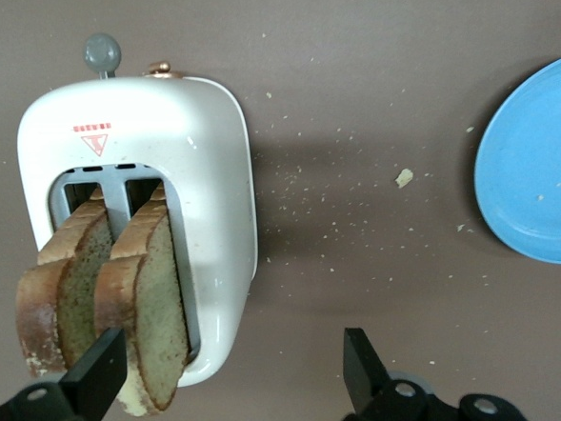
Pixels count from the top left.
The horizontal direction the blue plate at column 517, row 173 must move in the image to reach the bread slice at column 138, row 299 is left.
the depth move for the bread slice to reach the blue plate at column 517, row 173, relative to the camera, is farther
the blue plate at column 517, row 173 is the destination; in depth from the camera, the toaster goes farther
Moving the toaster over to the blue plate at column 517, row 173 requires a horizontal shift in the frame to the right.
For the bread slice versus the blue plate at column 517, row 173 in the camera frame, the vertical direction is down.
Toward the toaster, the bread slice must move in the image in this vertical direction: up.
